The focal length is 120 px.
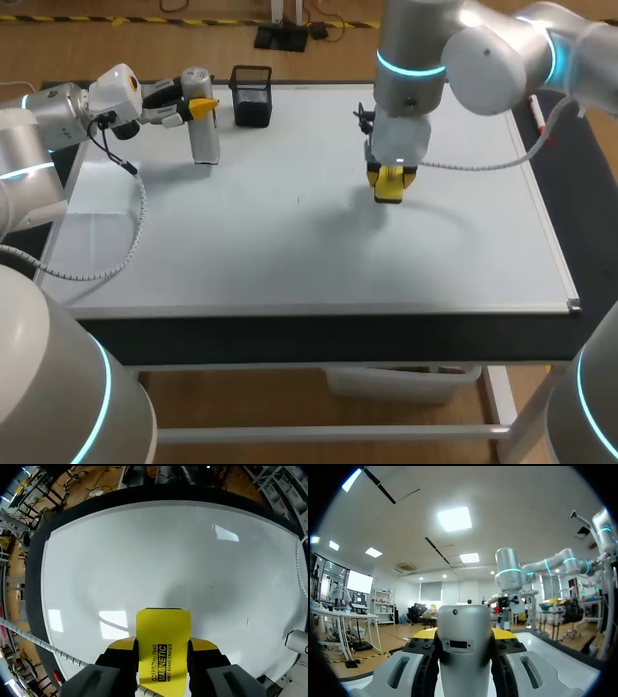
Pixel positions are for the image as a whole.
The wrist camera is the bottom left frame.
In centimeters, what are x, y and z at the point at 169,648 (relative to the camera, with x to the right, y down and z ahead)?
(1.2, 5.3, 8.4)

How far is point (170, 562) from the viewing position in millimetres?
177

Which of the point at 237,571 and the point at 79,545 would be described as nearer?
the point at 237,571

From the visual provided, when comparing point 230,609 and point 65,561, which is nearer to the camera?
point 230,609

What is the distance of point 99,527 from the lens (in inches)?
7.54

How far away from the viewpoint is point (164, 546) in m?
0.180

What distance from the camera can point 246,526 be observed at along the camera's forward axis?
0.174 metres

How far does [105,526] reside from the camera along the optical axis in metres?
0.190

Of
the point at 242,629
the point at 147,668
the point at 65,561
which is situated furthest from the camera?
the point at 65,561

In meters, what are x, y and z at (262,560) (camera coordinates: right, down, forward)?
(0.222, -0.049, 0.166)

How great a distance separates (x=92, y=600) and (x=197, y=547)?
194 millimetres

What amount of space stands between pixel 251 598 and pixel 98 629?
282mm

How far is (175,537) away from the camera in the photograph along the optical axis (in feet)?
0.591

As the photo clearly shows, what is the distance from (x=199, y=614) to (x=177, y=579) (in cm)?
6.4

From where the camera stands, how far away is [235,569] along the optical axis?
169 millimetres

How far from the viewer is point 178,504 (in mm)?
185

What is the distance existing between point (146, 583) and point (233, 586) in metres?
0.145
